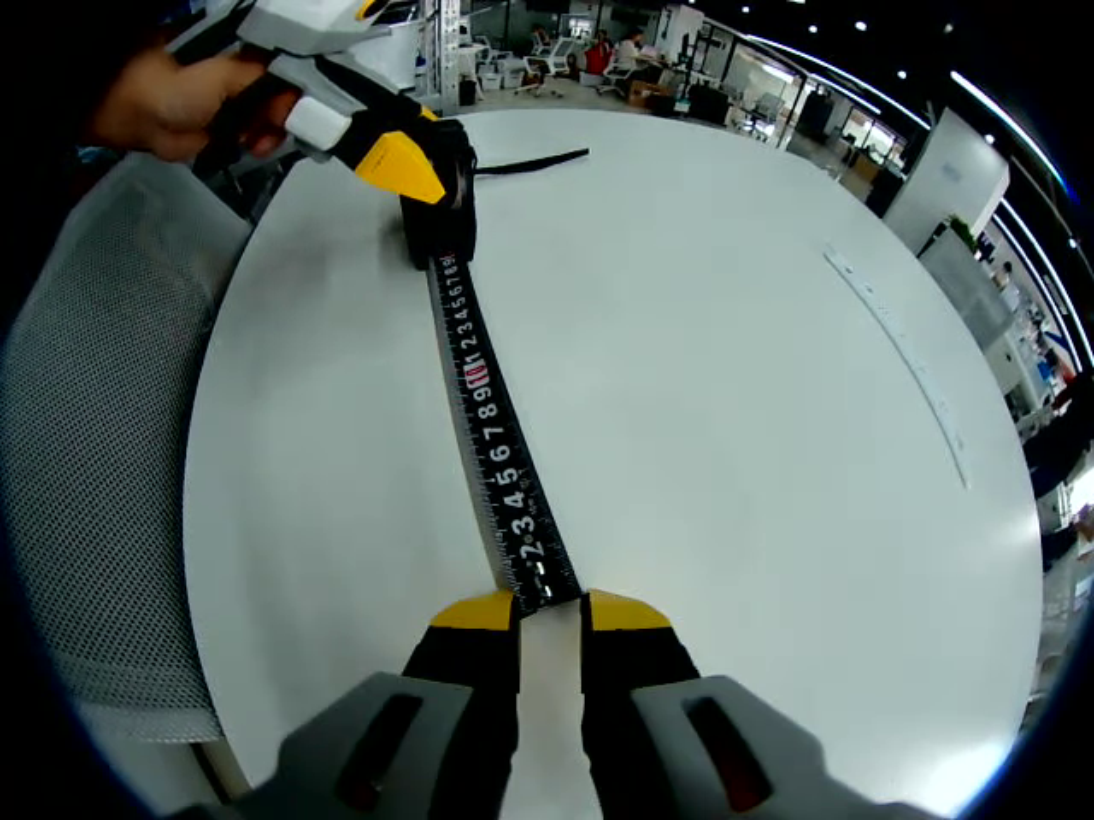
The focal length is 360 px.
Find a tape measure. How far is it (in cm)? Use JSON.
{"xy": [525, 550], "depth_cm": 12.3}
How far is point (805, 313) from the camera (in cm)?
22.4
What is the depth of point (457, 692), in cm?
5.4
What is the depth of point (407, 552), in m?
0.13
